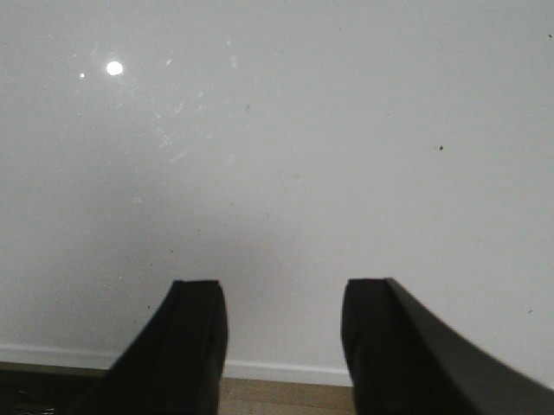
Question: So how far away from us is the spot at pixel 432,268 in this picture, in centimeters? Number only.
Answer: 30.1

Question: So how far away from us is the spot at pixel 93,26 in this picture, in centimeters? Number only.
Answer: 31.2

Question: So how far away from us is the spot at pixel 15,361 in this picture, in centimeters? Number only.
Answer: 24.7

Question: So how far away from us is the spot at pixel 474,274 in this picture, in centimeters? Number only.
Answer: 30.4

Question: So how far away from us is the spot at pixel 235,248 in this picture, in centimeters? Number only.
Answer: 28.3

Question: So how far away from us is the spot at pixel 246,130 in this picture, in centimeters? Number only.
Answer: 30.8

